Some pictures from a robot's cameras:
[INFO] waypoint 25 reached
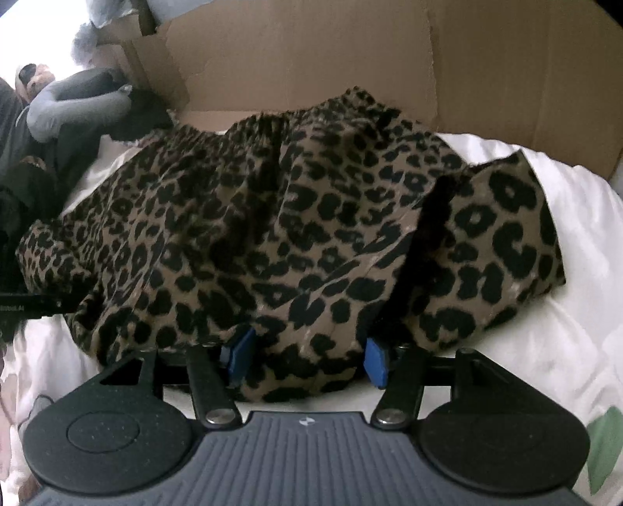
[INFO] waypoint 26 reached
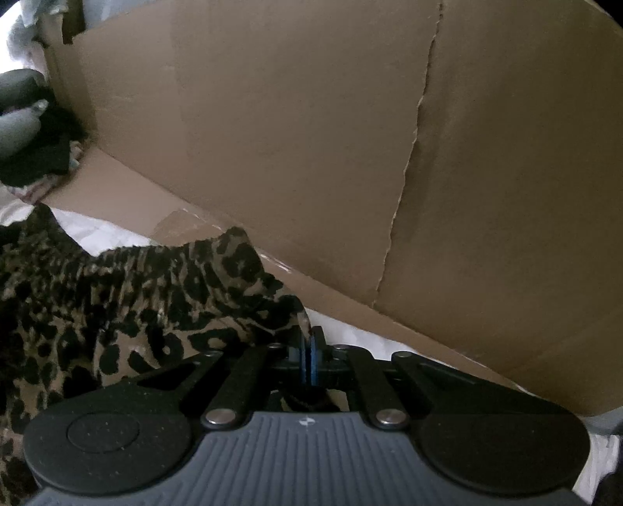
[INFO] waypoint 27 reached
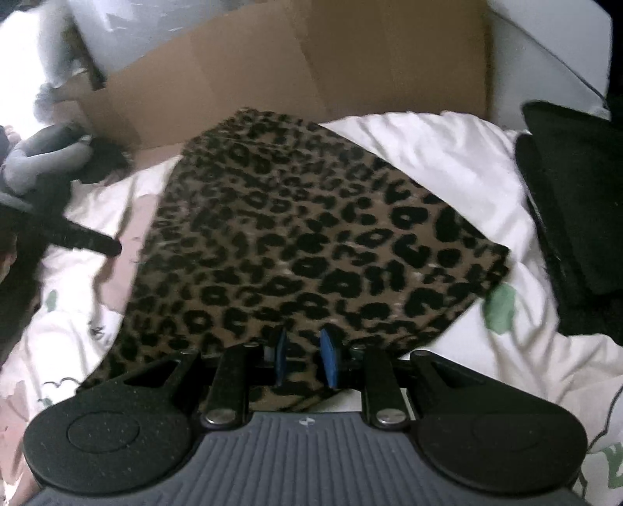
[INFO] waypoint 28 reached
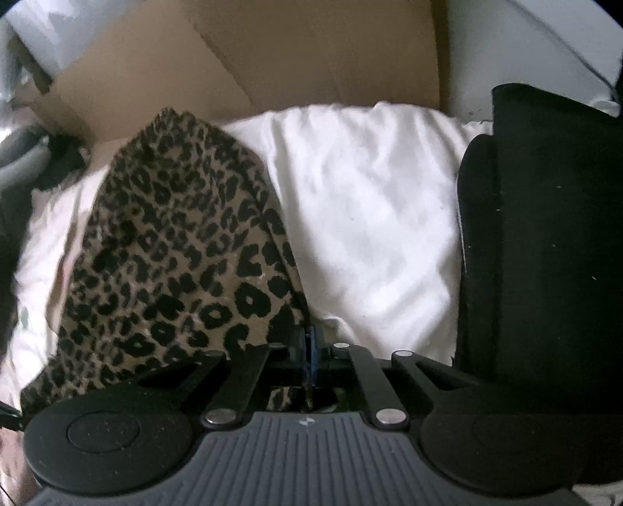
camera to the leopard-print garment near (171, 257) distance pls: 24.4 cm
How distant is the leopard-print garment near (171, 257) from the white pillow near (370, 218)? 17.8 cm
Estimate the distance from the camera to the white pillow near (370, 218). 19.3 cm
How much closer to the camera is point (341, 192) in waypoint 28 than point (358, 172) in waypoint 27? 6.4 cm
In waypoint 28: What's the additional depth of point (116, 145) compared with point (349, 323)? 31.4 cm
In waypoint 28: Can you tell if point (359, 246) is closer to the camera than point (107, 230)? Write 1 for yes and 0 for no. 1
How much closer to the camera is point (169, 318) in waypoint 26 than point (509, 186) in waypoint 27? 5.1 cm
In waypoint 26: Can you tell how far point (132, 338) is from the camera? 15.2 cm
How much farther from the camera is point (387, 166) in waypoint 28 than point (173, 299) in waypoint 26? 2.9 cm
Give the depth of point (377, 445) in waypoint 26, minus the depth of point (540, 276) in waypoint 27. -11.9 cm
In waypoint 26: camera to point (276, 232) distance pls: 22.7 cm
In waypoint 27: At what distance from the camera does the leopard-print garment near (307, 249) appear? 24.1 cm
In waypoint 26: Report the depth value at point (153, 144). 27.3 cm
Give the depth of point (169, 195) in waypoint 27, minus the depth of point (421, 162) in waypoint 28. 14.5 cm
